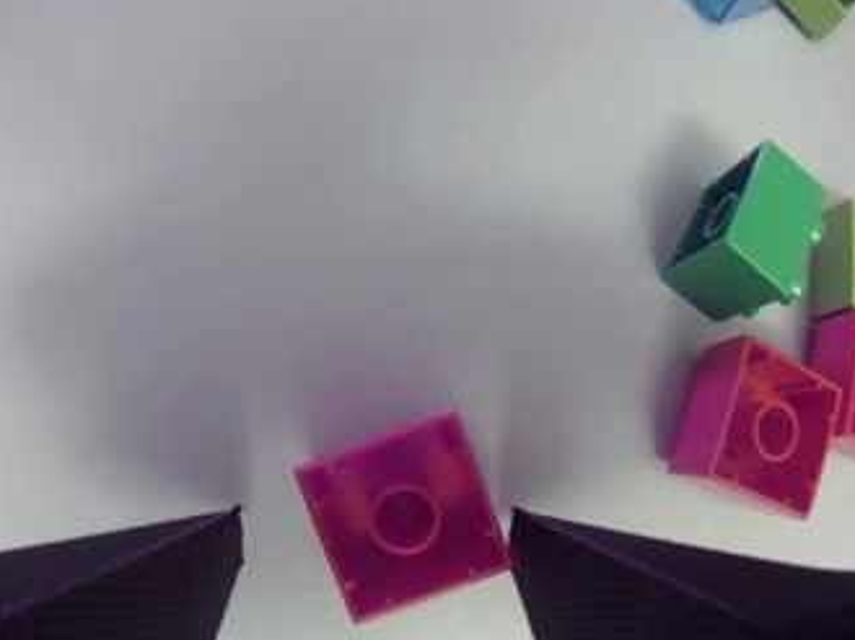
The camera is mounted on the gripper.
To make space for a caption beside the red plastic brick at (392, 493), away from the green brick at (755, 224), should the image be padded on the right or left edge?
left
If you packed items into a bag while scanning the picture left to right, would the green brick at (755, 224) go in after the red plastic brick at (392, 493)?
yes
